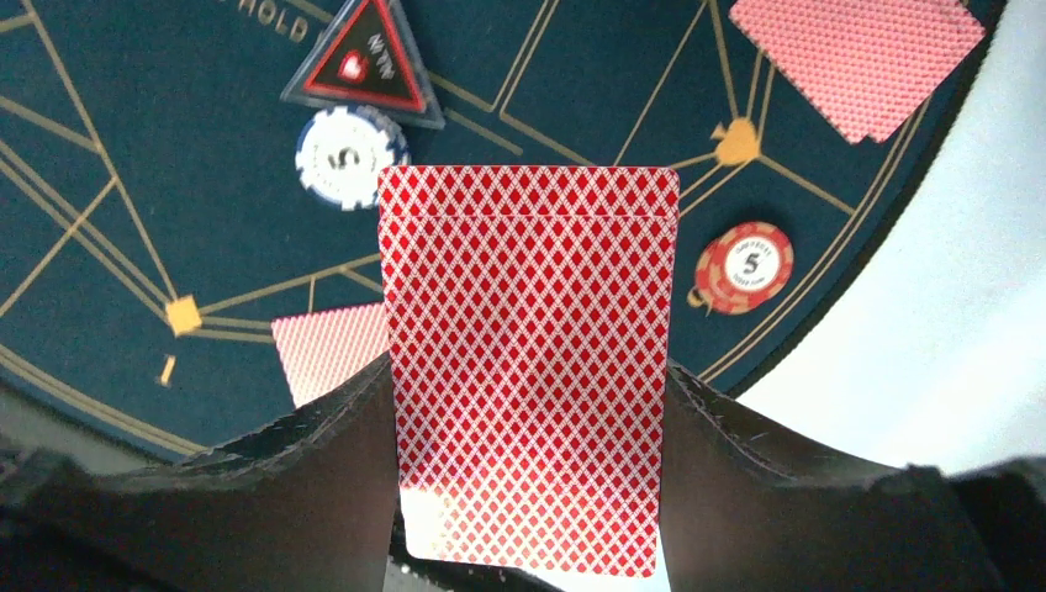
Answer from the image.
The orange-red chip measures 4.5 centimetres across.
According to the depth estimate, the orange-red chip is 25.8 centimetres from the camera.
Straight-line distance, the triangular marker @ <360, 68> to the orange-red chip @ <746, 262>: 20.0 centimetres.
